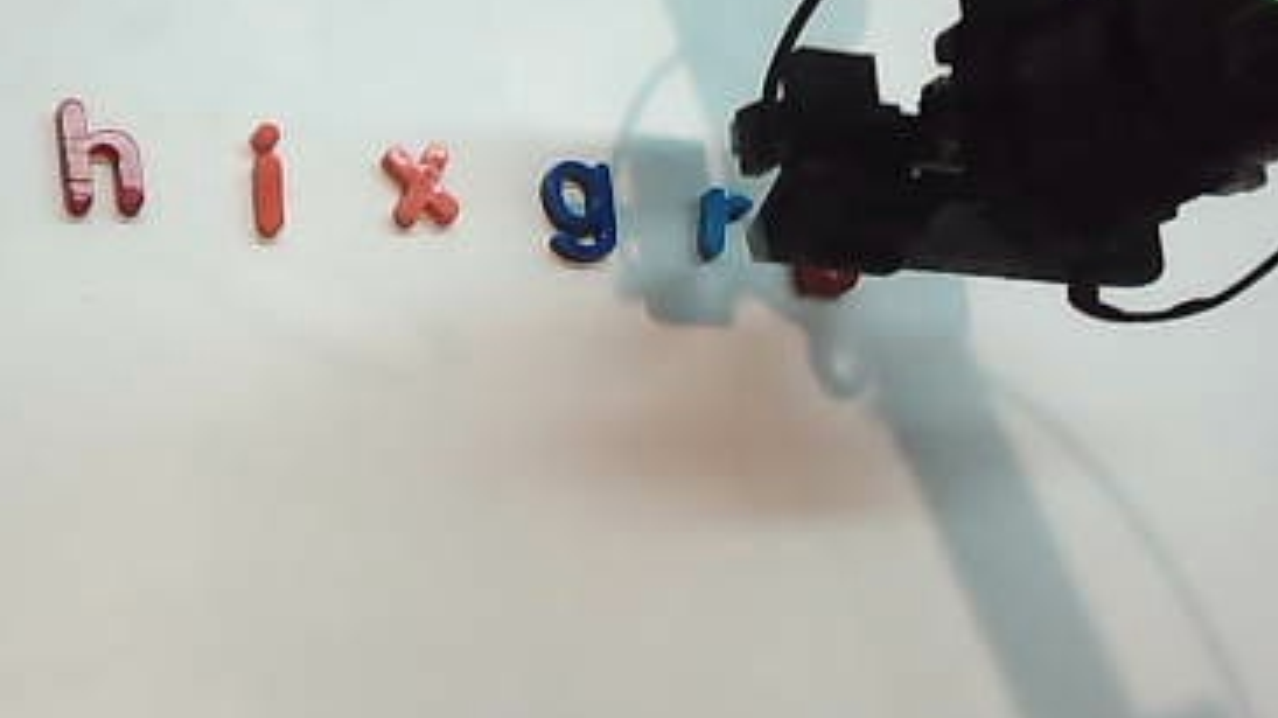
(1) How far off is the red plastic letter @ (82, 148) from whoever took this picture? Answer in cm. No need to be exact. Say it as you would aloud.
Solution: Forty-three centimetres.
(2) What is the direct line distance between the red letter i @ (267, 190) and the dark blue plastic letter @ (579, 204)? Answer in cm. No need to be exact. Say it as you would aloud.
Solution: Ten centimetres.
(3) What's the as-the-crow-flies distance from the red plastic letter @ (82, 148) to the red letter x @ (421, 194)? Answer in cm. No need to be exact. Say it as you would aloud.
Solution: Ten centimetres.
